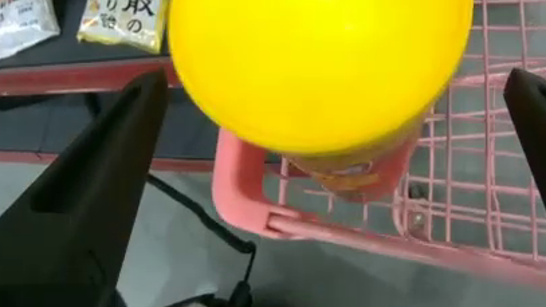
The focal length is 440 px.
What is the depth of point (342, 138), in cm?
8.5
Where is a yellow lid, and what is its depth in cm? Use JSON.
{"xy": [322, 6], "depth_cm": 8.3}
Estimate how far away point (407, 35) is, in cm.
8.3
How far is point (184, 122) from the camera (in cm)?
95.1
